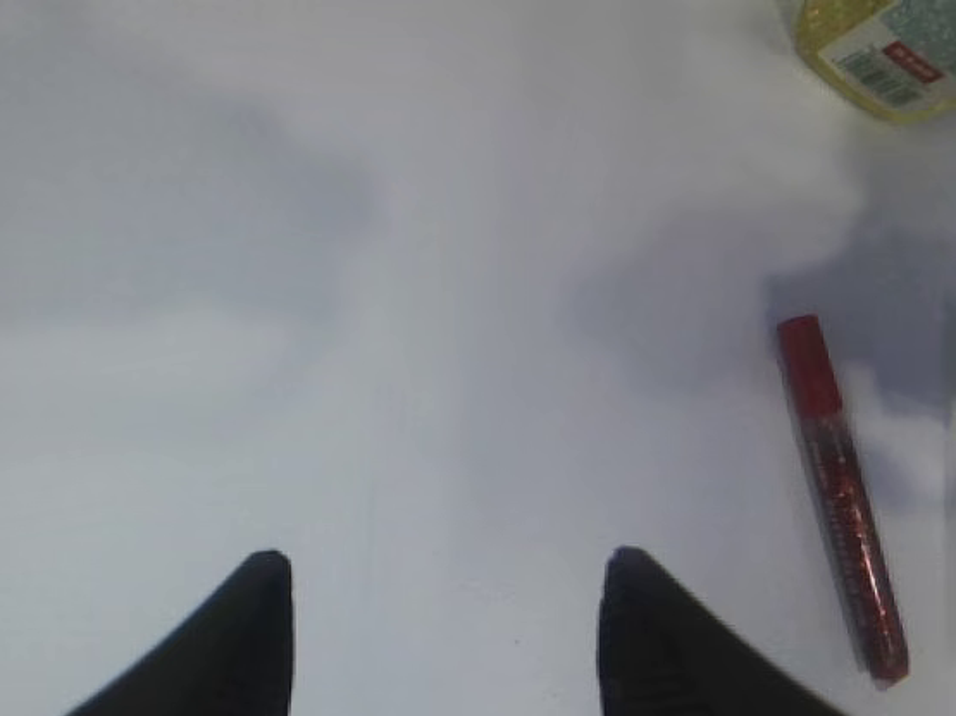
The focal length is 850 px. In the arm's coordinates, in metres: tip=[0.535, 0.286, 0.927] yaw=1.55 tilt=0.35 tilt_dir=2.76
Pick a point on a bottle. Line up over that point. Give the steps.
Bottle: pixel (889, 50)
Where the gripper would land: (380, 462)
Offset right in the picture: about 0.149 m
Offset up in the picture: about 0.127 m
Picture right, in the arm's axes = (cos(yaw), sin(yaw)) = (cos(1.55), sin(1.55)) = (0.021, 1.000)
Picture up, in the arm's axes = (-sin(yaw), cos(yaw)) = (-1.000, 0.021)
Move = offset right * picture right + offset up * picture up = 0.149 * (0.021, 1.000) + 0.127 * (-1.000, 0.021) = (-0.124, 0.152) m
New position = tip + move = (0.535, 0.286) + (-0.124, 0.152) = (0.411, 0.438) m
Length of the move = sqrt((-0.124)^2 + 0.152^2) = 0.196 m
Lined up to begin with (within 0.02 m)? 0.196 >= 0.02, so no
